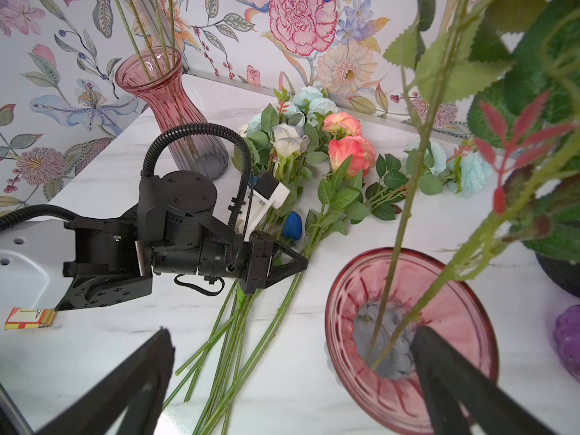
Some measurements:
Camera-to-spot at (67, 178) range? Answer in a sentence.
Its depth is about 638mm.
Camera-to-spot at (90, 114) range? Answer in a sentence.
Its depth is about 629mm.
Camera-to-spot at (476, 46) range? Answer in a sentence.
Its depth is about 106mm.
Camera-to-spot at (537, 235) range? Answer in a sentence.
Its depth is about 113mm.
Camera-to-spot at (32, 284) range? Answer in a sentence.
Its depth is about 194mm.
